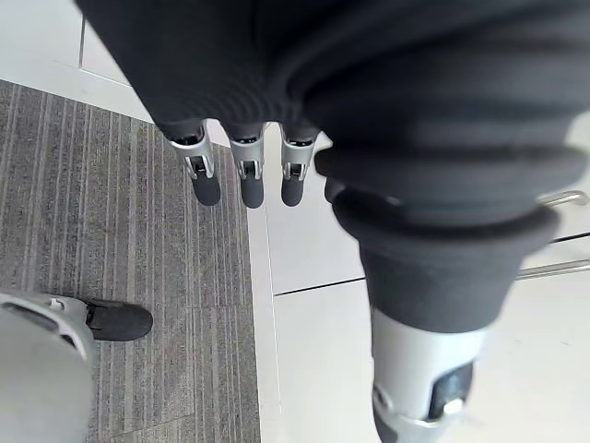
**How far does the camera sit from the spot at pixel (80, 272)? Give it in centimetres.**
about 53.1 centimetres

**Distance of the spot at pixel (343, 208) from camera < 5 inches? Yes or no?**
yes

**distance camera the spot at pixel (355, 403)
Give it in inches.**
about 18.4 inches

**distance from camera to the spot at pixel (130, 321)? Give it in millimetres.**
about 532 millimetres

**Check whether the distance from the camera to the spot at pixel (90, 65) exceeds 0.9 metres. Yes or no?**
no

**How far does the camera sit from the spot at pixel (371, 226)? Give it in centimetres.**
about 6.4 centimetres

